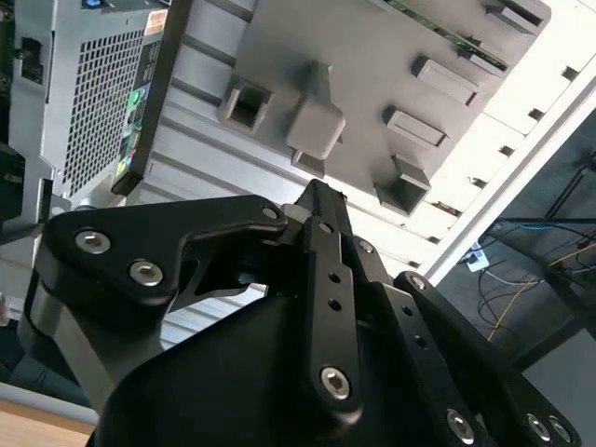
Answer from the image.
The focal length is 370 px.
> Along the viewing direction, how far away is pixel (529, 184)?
That's 126.4 cm.
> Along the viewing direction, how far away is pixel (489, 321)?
That's 159.9 cm.
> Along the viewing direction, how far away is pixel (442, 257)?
That's 43.2 cm.
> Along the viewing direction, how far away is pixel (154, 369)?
That's 6.1 cm.
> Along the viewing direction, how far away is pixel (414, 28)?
That's 30.1 cm.
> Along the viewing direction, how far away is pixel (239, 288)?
That's 11.4 cm.
